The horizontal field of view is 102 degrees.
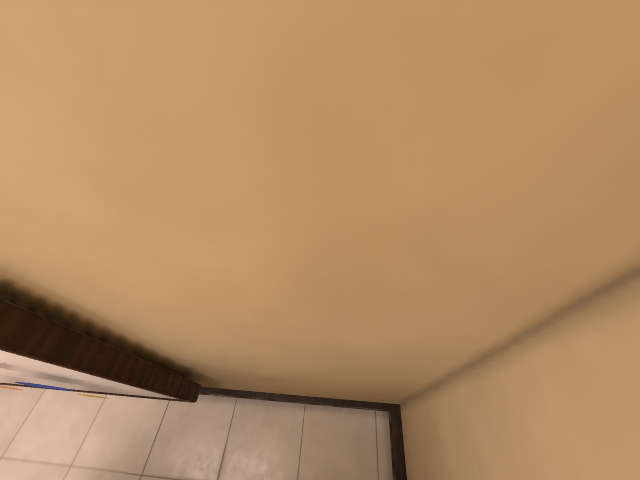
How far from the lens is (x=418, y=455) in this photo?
105.4cm

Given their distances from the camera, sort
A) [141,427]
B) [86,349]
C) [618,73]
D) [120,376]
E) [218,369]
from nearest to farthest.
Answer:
1. [618,73]
2. [86,349]
3. [120,376]
4. [218,369]
5. [141,427]

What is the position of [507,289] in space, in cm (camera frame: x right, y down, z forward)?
(26.1, 6.9, 35.9)

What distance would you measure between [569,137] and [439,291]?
9.63 inches

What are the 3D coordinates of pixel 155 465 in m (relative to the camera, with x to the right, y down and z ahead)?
(-0.855, 1.172, 1.341)

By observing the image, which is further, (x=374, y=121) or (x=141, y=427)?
(x=141, y=427)

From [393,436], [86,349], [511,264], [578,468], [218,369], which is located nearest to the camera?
[511,264]

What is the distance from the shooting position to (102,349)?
68.8cm

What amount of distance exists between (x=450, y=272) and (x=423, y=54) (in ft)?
0.86

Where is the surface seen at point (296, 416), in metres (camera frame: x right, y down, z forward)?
(-0.132, 0.989, 1.446)

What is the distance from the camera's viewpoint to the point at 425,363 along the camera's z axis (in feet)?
2.29

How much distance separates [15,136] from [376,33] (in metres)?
0.31

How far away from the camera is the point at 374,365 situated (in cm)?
76.0

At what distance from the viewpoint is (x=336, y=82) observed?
17.0 cm

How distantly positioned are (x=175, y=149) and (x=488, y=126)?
0.25 metres

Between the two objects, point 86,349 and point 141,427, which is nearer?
point 86,349

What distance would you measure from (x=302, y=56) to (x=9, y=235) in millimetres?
470

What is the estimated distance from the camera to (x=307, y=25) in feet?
0.48

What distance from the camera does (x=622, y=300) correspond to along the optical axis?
0.32 m

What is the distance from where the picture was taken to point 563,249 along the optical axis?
283mm

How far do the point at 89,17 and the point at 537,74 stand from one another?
27.1 cm

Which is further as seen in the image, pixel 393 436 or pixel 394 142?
pixel 393 436

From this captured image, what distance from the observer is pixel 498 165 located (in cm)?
20.8
